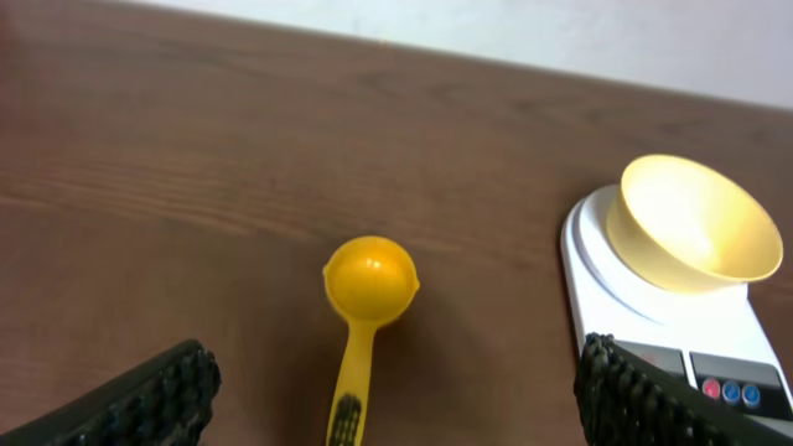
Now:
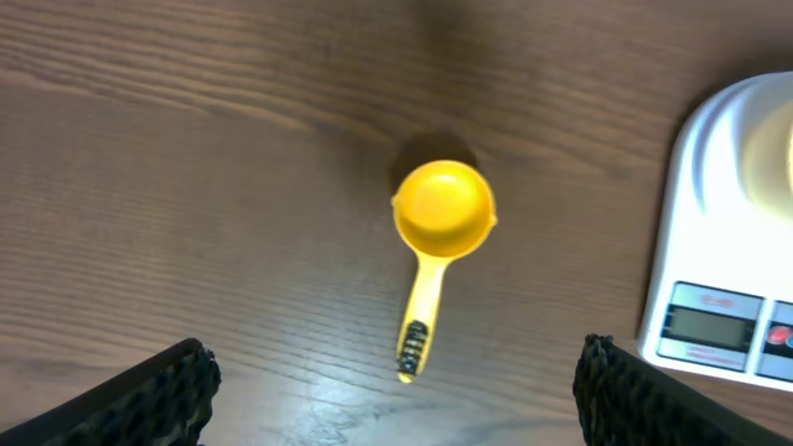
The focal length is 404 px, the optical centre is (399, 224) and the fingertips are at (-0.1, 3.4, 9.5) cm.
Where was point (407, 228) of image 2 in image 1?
[336, 294]
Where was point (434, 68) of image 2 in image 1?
[360, 193]
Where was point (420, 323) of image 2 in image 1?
[352, 397]
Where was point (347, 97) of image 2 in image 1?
[287, 211]
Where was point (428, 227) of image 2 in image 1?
[356, 292]
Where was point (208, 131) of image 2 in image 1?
[157, 233]
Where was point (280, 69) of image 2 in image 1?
[231, 193]
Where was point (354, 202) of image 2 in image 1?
[288, 286]
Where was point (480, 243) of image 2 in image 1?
[407, 305]
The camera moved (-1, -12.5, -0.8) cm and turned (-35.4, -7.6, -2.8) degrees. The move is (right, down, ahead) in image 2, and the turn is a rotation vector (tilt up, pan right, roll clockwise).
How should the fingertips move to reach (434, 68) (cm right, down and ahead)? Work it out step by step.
In image 1: (360, 193)
Lens distortion: small
Without the rotation = (360, 193) rotated by (35.4, 7.6, 2.8) degrees = (422, -113)
Disparity in y = -113 - 68 = -181 px
Pixels from centre = -113 - 224 = -337 px
Depth = (focal length * move down - pixels from centre * move ahead) / disparity = (404 * (-12.5) - (-337) * (-0.8)) / (-181) = (-5050 - 269.6) / (-181) = -5319.6 / (-181) = 29.4 cm
Right of the camera = (x - centre x) * depth / focal length = (434 - 399) * 29.4 / 404 = 2.5 cm
Down from the camera = (y - centre y) * depth / focal length = (68 - 224) * 29.4 / 404 = -11.4 cm
Offset = (right, down, depth) - fingertips = (2.5, -11.4, 29.4) - (-0.1, 3.4, 9.5) = (2.6, -14.8, 19.9) cm
Is that point where the fingertips would close? no
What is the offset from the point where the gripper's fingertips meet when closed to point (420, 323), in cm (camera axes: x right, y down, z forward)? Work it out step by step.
In image 1: (352, 397)
Lens distortion: small
Without the rotation = (352, 397) rotated by (35.4, 7.6, 2.8) degrees = (407, 135)
Disparity in y = 135 - 323 = -188 px
Pixels from centre = 135 - 224 = -89 px
Depth = (focal length * move down - pixels from centre * move ahead) / disparity = (404 * (-12.5) - (-89) * (-0.8)) / (-188) = (-5050 - 71.2) / (-188) = -5121.2 / (-188) = 27.2 cm
Right of the camera = (x - centre x) * depth / focal length = (420 - 399) * 27.2 / 404 = 1.4 cm
Down from the camera = (y - centre y) * depth / focal length = (323 - 224) * 27.2 / 404 = 6.7 cm
Offset = (right, down, depth) - fingertips = (1.4, 6.7, 27.2) - (-0.1, 3.4, 9.5) = (1.5, 3.3, 17.7) cm
Is that point where the fingertips would close? no
